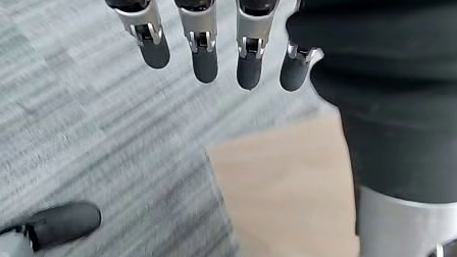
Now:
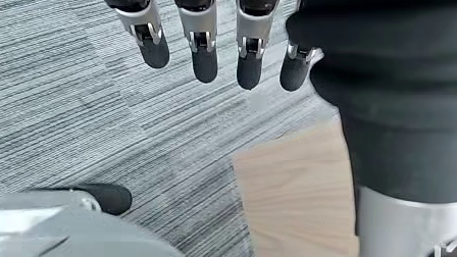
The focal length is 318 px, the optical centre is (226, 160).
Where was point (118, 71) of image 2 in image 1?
[61, 64]
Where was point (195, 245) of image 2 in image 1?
[177, 248]
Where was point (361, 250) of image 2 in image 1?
on the gripper
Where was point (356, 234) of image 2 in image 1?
on the gripper
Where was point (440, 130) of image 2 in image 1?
on the gripper
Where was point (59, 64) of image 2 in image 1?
out of view
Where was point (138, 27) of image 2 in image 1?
on the gripper
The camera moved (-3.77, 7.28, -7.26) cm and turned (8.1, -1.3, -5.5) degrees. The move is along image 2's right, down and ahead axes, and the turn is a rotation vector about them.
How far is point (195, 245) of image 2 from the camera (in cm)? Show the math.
Match in image 1: (177, 248)
Lens distortion: small
With the camera's turn undone = (177, 248) rotated by (-8.1, 1.3, 5.5) degrees = (171, 293)
Parallax in y = 293 − 245 = 48 px
Pixels from centre = 293 − 160 = 133 px
Depth = (focal length × move down − pixels from centre × move ahead) ÷ parallax = (318 × 7.28 − 133 × (-7.26)) ÷ 48 = (2315.04 − (-965.58)) ÷ 48 = 3280.62 ÷ 48 = 68.3 cm
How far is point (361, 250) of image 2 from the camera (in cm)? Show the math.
Match in image 1: it moves with the camera, so can't triangulate
Estimated depth ≈ 7.8 cm
